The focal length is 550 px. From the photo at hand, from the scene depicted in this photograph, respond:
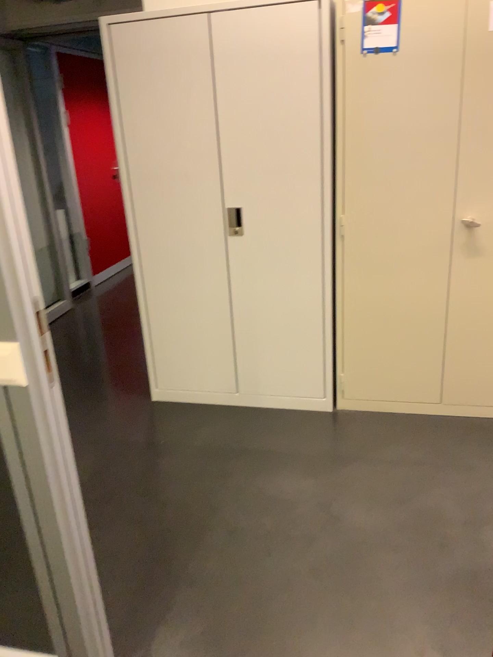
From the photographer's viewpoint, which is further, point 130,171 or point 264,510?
point 130,171

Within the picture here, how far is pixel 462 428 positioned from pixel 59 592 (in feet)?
6.24

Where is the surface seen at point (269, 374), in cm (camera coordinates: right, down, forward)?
(12, 28, 283)

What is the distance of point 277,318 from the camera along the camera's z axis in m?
2.72

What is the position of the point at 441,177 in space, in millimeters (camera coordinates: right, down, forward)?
(840, -618, 2348)

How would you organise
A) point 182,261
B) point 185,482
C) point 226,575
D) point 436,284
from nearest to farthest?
point 226,575 → point 185,482 → point 436,284 → point 182,261

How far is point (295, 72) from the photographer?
2316 millimetres

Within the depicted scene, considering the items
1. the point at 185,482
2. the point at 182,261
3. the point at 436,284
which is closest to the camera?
the point at 185,482

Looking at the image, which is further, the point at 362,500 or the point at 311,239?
the point at 311,239

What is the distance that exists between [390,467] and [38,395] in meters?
1.68

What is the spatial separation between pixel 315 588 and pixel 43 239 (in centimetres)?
352

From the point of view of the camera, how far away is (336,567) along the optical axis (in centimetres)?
184

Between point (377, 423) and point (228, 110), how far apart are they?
162cm

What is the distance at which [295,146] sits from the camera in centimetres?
242

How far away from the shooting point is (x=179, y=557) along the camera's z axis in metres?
1.92

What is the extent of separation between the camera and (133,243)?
2695 millimetres

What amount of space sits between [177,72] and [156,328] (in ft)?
4.02

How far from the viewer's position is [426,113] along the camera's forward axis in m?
2.27

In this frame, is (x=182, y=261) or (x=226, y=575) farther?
(x=182, y=261)

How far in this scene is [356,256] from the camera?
2543 mm

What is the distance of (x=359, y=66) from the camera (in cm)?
229

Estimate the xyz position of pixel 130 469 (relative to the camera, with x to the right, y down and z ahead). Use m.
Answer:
(-0.51, 0.66, 2.42)

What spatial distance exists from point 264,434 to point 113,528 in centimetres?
87
